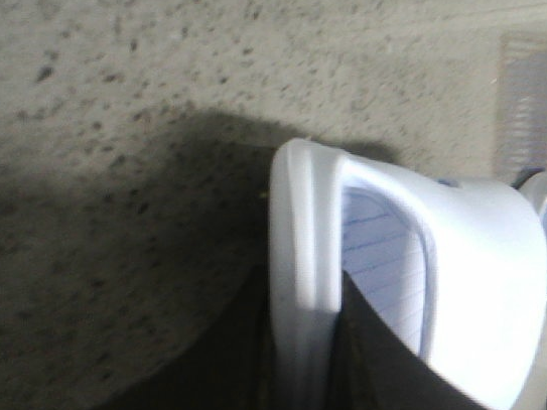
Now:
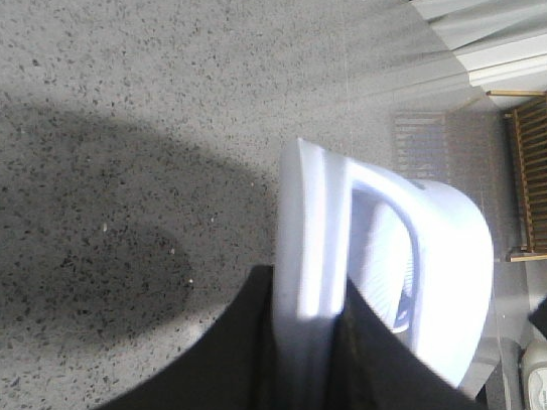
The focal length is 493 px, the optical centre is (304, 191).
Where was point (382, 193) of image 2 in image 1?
moved
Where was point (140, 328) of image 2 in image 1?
hidden
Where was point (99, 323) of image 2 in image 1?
hidden
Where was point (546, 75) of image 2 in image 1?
out of view
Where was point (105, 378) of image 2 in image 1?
hidden
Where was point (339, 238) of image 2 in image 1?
moved
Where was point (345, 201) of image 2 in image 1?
moved
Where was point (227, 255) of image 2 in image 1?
hidden
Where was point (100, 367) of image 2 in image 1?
hidden
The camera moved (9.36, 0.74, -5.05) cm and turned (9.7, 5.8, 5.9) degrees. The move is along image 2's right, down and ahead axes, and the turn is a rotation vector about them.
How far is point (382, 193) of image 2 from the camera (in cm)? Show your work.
Same point in image 1: it moved, so can't triangulate
Estimated depth ≈ 13.4 cm
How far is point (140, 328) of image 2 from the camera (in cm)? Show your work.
Same point in image 1: hidden, so can't triangulate
Estimated depth ≈ 25.0 cm
